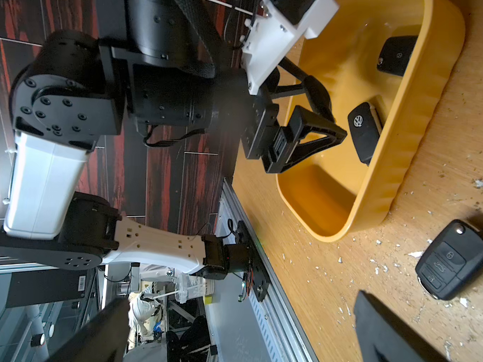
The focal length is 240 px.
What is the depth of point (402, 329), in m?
0.07
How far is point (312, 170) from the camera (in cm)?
37.0
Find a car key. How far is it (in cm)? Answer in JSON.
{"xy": [458, 252], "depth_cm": 18.5}
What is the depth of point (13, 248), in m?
0.29
